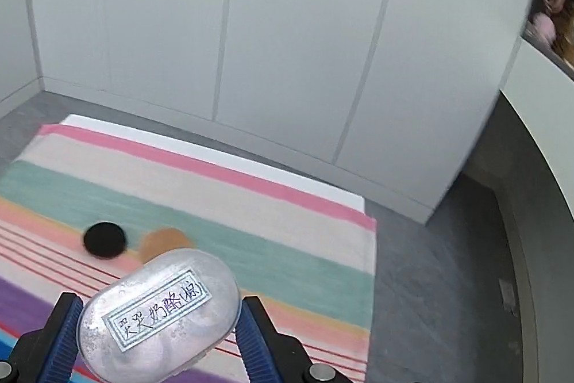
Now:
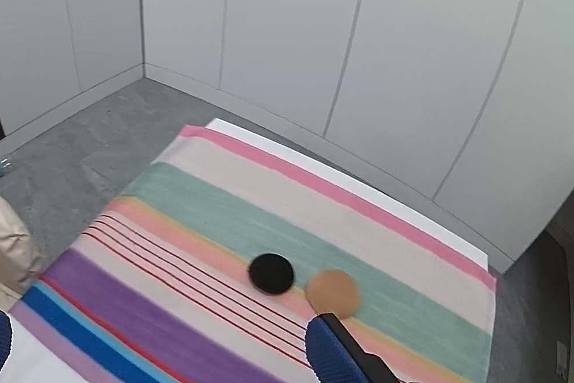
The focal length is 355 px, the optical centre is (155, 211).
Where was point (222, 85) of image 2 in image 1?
[111, 87]
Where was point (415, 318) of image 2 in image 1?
[265, 265]
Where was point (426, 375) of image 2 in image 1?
[282, 320]
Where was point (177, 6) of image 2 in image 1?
[63, 18]
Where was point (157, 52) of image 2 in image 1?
[50, 65]
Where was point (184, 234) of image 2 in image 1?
[29, 217]
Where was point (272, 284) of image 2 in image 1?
[105, 249]
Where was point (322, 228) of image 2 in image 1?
[160, 194]
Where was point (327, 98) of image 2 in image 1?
[209, 82]
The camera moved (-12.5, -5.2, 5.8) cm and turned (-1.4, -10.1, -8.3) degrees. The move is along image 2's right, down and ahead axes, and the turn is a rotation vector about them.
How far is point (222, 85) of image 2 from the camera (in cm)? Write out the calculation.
Match in image 1: (111, 87)
Lens distortion: too large to triangulate
Estimated depth ≈ 136.7 cm
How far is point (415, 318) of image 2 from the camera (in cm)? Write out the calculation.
Match in image 1: (265, 265)
Lens distortion: too large to triangulate
Estimated depth ≈ 33.9 cm
